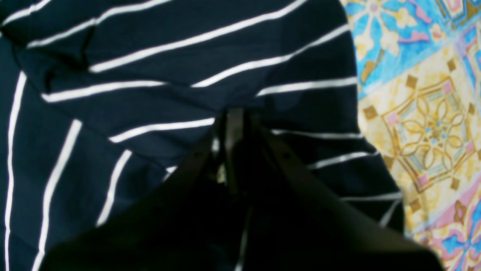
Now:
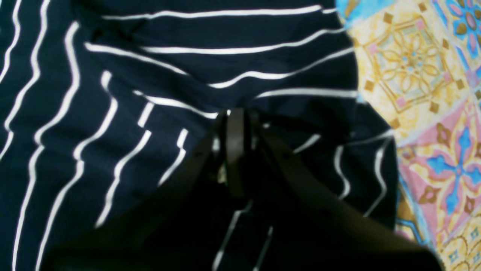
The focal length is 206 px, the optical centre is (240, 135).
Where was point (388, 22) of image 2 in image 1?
[411, 86]
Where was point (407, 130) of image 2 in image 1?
[428, 212]
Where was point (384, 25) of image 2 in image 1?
[407, 90]
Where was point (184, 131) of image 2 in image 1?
hidden
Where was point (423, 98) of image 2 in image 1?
[445, 174]
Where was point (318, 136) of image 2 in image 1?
hidden
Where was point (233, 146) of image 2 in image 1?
moved
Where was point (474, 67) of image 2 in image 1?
out of view
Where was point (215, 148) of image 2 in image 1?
on the gripper
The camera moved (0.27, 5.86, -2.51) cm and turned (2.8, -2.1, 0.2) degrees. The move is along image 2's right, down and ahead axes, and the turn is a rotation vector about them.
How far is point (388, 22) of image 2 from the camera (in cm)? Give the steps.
Same point in image 1: (411, 86)
Lens distortion: small
With the camera's turn undone = (411, 86) rotated by (-2.8, 2.1, -0.2) degrees = (422, 95)
Parallax in y = 95 - 22 = 73 px
Pixels from centre = 95 - 135 = -40 px
Depth = (focal length * move down - pixels from centre * move ahead) / parallax = (206 * 5.86 - (-40) * (-2.51)) / 73 = (1207.16 - 100.4) / 73 = 1106.76 / 73 = 15.2 cm
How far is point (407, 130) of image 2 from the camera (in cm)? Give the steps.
Same point in image 1: (428, 212)
Lens distortion: small
With the camera's turn undone = (428, 212) rotated by (-2.8, 2.1, -0.2) degrees = (447, 226)
Parallax in y = 226 - 130 = 96 px
Pixels from centre = 226 - 135 = 91 px
Depth = (focal length * move down - pixels from centre * move ahead) / parallax = (206 * 5.86 - 91 * (-2.51)) / 96 = (1207.16 - (-228.41)) / 96 = 1435.57 / 96 = 15.0 cm
